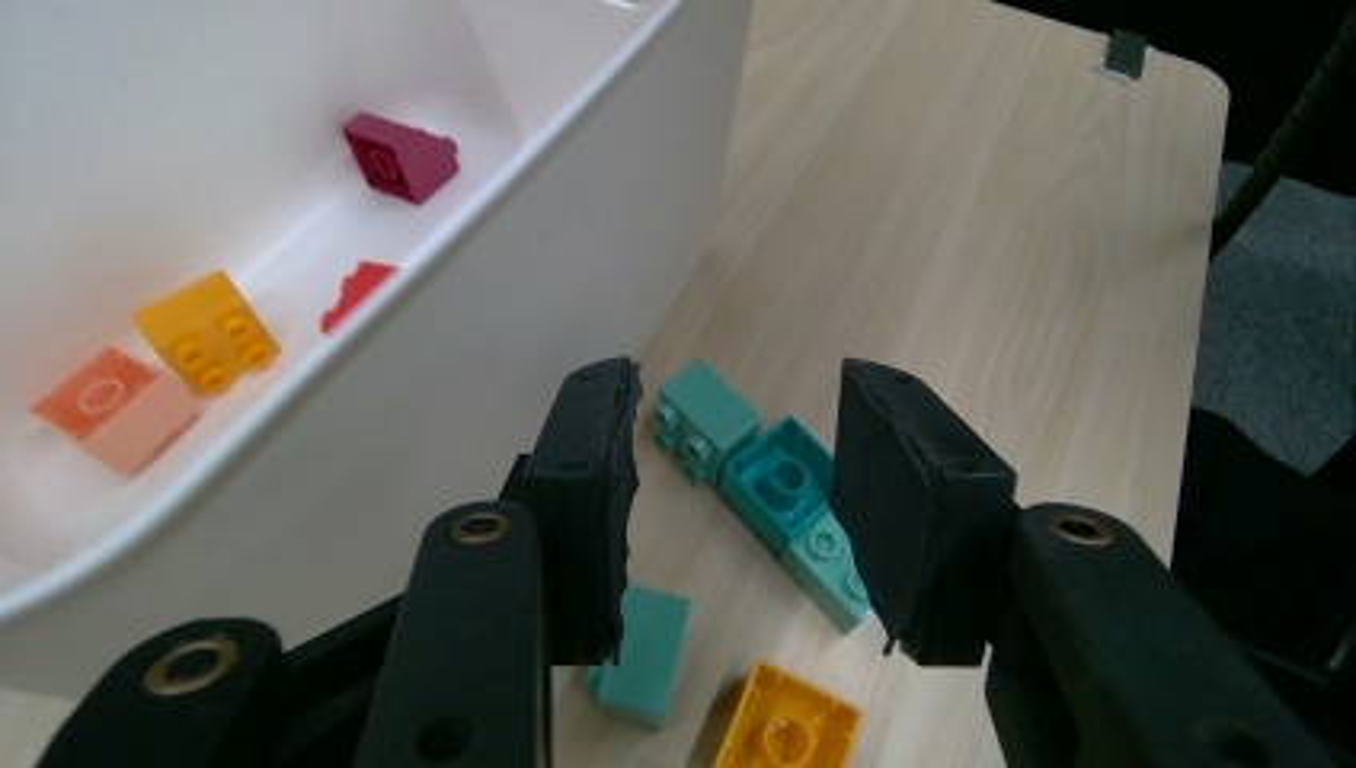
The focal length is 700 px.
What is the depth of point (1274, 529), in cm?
30.9
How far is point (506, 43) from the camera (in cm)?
29.3
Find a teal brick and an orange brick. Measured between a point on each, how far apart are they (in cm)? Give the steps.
Teal brick: at (634, 686), depth ~ 18.3 cm
Orange brick: at (209, 337), depth ~ 23.6 cm
Offset across the image ~ 17.7 cm
Depth offset = 23.6 - 18.3 = 5.3 cm
Total distance = sqrt(offset across the image**2 + depth offset**2) = sqrt(17.7**2 + 5.3**2) = 18.5 cm
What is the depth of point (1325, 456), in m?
1.001
